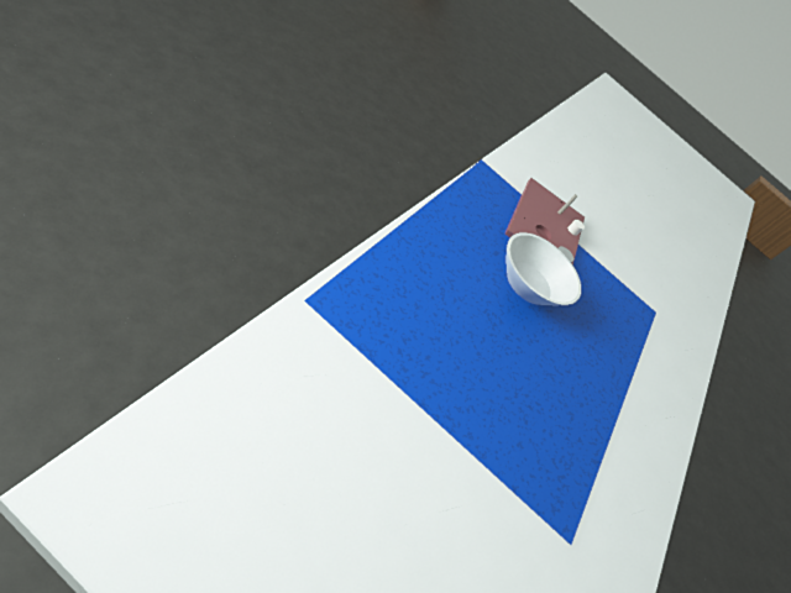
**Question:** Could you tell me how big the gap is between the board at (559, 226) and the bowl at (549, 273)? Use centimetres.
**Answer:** 2.7 centimeters

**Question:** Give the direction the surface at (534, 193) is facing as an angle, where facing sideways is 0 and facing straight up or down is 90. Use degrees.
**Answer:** 90°

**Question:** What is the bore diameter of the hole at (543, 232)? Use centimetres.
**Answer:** 3.5 centimeters

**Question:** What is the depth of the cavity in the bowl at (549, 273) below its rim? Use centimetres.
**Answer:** 3.8 centimeters

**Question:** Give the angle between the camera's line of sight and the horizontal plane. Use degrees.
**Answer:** 42°

